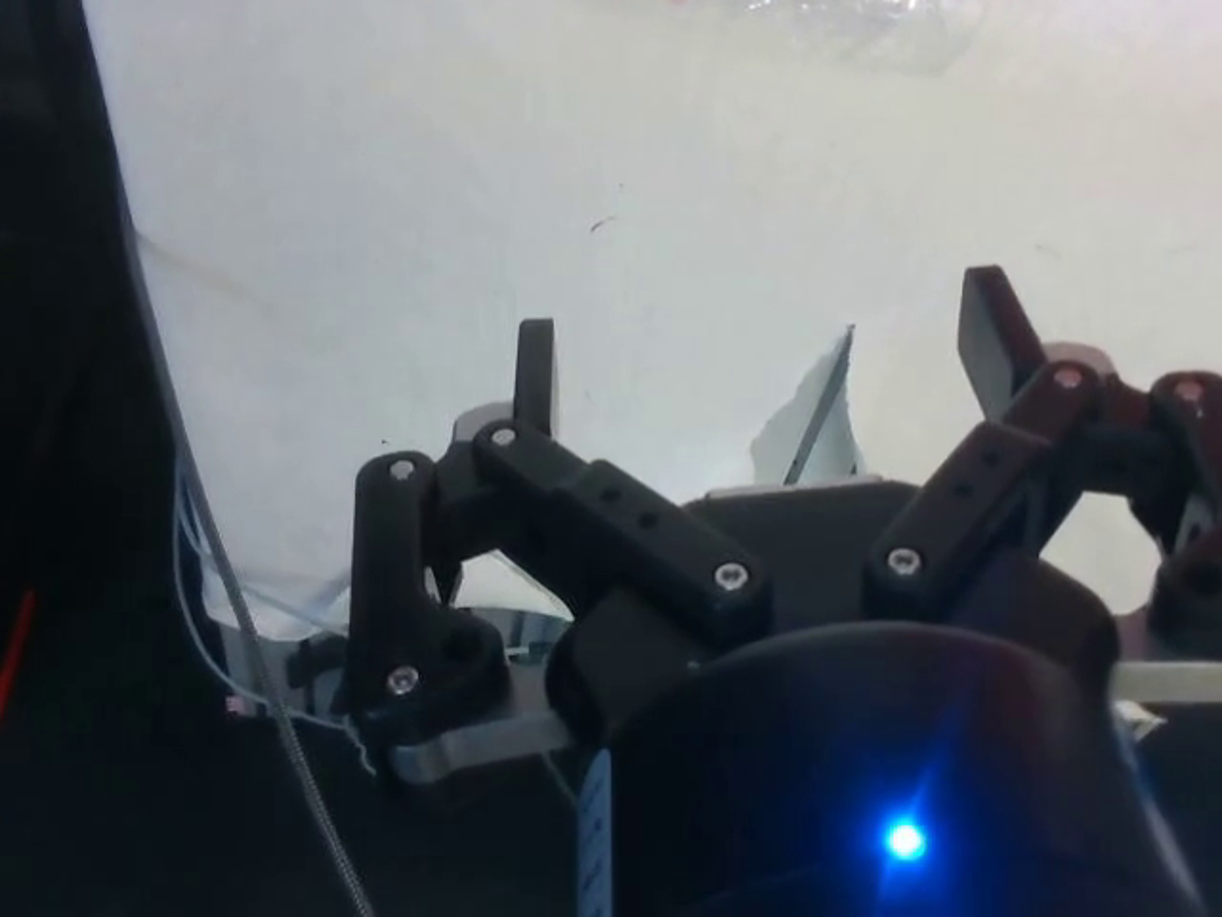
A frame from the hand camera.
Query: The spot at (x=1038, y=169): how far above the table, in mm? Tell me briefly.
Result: It's 0 mm up.
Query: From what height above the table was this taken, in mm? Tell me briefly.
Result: It's 464 mm up.
